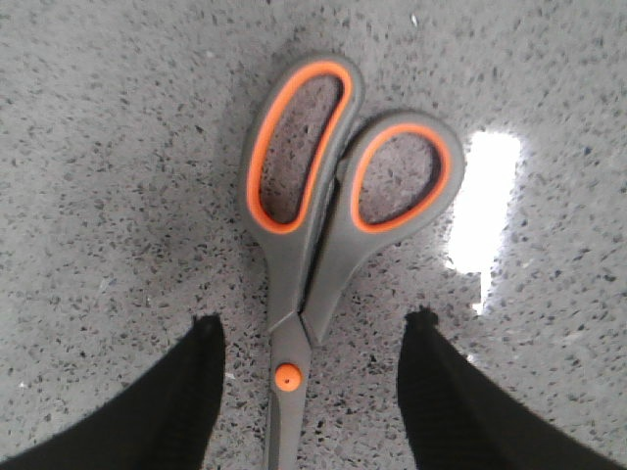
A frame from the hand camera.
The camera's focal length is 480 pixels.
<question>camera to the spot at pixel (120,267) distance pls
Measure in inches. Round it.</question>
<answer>8 inches.</answer>
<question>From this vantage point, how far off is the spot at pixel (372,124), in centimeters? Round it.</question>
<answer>18 centimeters.</answer>
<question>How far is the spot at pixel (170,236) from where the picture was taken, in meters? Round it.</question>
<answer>0.19 meters.</answer>
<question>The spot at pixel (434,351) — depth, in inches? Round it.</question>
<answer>4 inches.</answer>
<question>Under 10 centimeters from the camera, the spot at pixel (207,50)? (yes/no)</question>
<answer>No.</answer>
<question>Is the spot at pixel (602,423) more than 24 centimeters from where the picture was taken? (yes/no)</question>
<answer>No.</answer>
